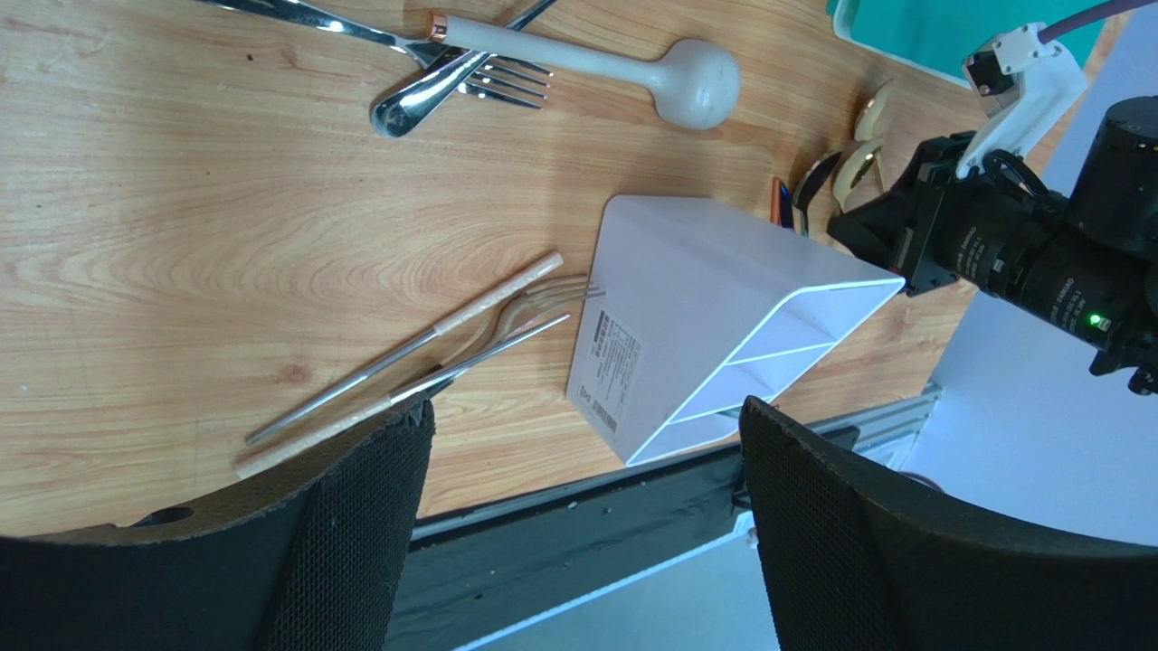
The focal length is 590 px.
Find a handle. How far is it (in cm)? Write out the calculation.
Location: (553, 260)
Endpoints: (436, 332), (560, 256)
Size in pixels = √((560 − 436)² + (332 − 256)²) = 145 px
Actual size ≈ 8.0 cm
Depth = focal length × actual size / size in pixels = 590 × 8.0 / 145 = 32.6 cm
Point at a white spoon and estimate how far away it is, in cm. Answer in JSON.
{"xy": [689, 80], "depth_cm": 30.1}
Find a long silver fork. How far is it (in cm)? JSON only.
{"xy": [423, 55], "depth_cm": 24.4}
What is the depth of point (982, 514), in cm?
7.9
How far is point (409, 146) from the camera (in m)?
0.261
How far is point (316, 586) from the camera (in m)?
0.085
